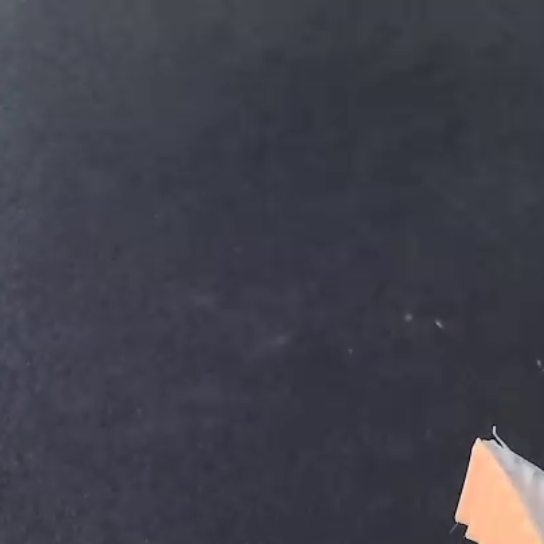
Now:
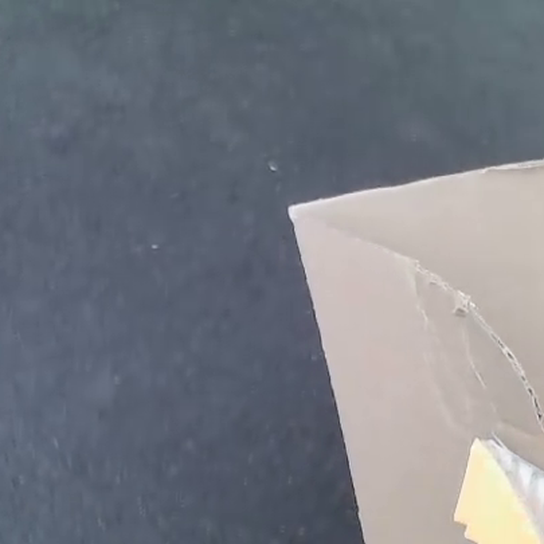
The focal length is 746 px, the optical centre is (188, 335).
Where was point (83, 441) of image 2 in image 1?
[515, 224]
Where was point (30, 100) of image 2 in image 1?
[459, 22]
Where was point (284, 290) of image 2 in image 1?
out of view
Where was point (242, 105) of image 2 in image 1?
out of view
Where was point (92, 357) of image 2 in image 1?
[519, 177]
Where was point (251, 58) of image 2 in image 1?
out of view
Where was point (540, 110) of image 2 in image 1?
out of view
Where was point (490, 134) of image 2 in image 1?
out of view
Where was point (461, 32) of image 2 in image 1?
out of view
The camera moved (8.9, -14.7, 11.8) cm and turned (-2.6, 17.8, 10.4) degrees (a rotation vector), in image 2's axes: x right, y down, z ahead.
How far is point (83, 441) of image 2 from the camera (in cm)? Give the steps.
Same point in image 1: (515, 224)
Lens distortion: too large to triangulate
Depth ≈ 30.0 cm
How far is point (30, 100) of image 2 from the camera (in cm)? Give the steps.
Same point in image 1: (459, 22)
Lens distortion: too large to triangulate
Depth ≈ 37.4 cm
